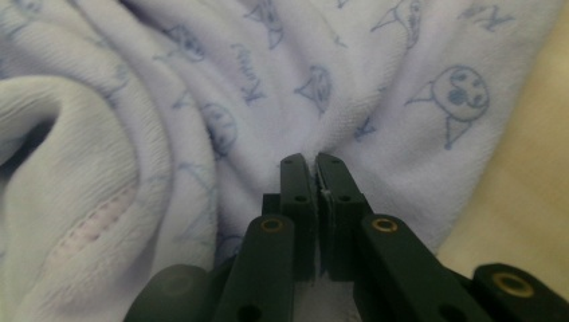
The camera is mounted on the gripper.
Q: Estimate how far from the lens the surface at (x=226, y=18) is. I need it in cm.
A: 16.3 centimeters from the camera.
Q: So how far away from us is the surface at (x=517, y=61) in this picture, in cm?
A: 11.4 centimeters.
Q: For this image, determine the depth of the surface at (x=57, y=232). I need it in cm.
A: Depth: 8.1 centimeters.
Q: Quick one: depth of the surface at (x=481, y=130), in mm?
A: Approximately 108 millimeters.
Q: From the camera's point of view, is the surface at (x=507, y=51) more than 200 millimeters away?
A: no
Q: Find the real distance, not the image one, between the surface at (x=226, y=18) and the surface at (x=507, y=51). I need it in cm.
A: Just about 13.5 centimeters.
